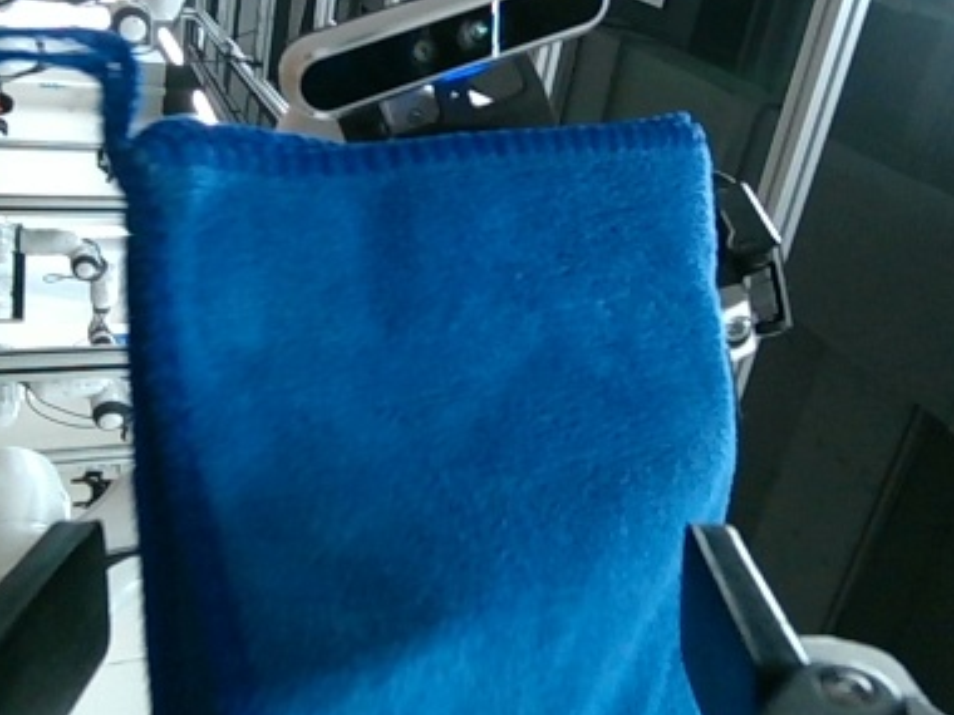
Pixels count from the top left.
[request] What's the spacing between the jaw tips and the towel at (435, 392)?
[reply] Around 38 millimeters.
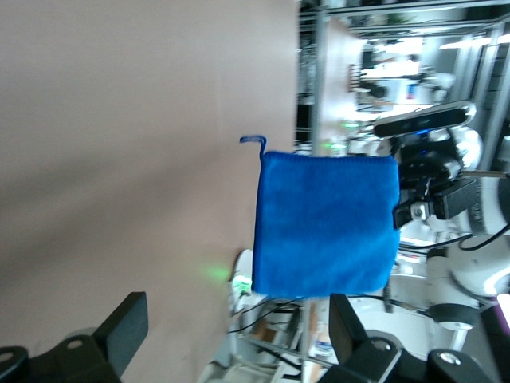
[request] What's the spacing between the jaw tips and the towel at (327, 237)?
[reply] Around 173 millimeters.
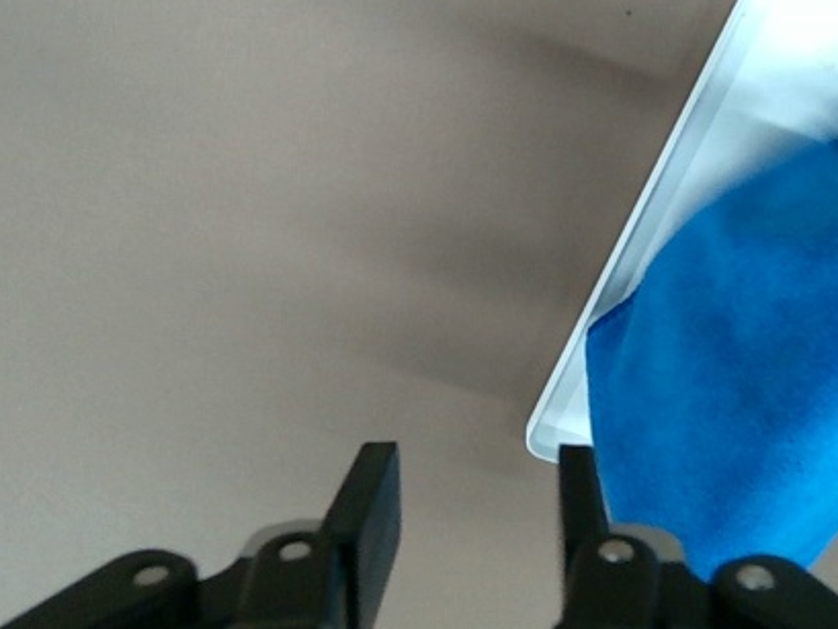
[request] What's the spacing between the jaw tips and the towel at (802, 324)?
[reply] Around 117 millimeters.
